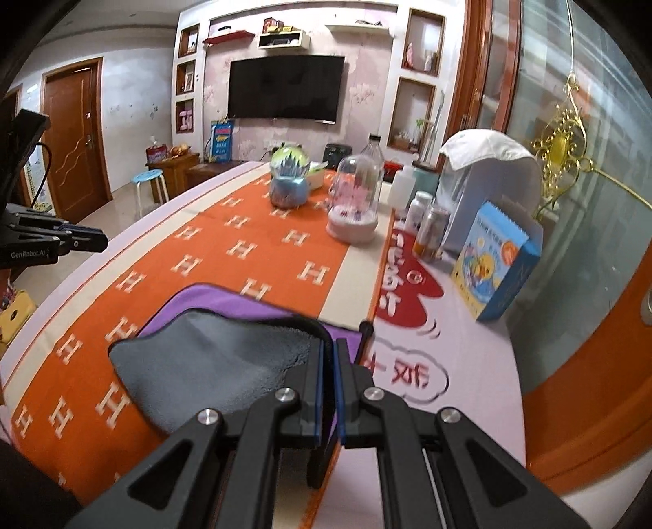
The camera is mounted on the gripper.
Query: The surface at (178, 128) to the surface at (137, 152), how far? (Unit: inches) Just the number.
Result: 46.7
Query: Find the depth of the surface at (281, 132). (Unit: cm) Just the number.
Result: 199.5
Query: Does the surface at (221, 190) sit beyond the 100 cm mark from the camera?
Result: Nope
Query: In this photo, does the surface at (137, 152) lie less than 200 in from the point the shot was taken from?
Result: Yep
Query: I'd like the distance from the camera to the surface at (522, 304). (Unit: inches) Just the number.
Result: 20.2
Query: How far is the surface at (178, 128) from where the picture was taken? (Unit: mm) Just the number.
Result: 2058
